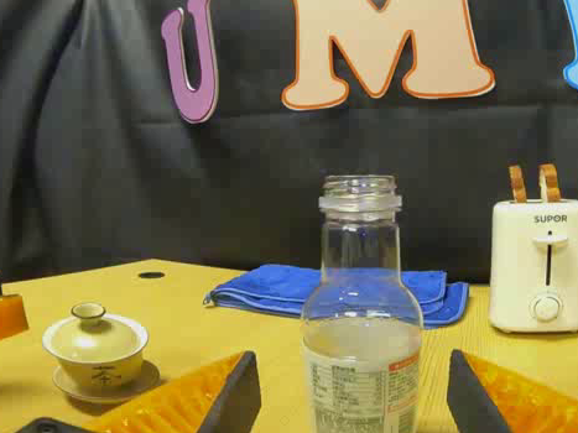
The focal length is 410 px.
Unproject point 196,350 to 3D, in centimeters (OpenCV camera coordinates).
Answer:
(-11.0, 17.3, 42.1)

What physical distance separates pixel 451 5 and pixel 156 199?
80.0cm

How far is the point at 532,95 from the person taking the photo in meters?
0.513

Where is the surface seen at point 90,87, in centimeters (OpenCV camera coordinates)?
(-60.1, -40.8, 100.6)

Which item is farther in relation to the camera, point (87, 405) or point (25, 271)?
point (25, 271)

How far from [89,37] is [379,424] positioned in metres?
1.251

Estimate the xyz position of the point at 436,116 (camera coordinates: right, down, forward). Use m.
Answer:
(0.238, -0.185, 0.597)

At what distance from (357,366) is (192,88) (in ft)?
2.668

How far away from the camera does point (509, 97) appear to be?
533 mm

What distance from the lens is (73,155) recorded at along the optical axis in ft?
3.336

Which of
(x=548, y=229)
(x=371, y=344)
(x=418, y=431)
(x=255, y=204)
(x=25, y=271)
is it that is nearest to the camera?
(x=371, y=344)

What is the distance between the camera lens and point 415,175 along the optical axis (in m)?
0.631

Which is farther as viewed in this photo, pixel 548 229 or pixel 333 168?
pixel 333 168

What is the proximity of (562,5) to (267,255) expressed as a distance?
0.782 meters

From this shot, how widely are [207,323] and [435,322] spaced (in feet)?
0.977

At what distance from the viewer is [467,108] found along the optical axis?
570 mm

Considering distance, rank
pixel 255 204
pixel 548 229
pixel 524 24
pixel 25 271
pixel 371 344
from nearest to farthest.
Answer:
pixel 371 344 → pixel 548 229 → pixel 524 24 → pixel 255 204 → pixel 25 271

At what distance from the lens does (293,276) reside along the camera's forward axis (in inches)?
27.09

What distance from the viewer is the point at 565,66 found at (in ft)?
1.561

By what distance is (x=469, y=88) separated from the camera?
1.838 feet

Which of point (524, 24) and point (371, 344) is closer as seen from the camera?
point (371, 344)

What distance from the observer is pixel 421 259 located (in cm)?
64.9

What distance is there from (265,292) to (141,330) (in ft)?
0.995
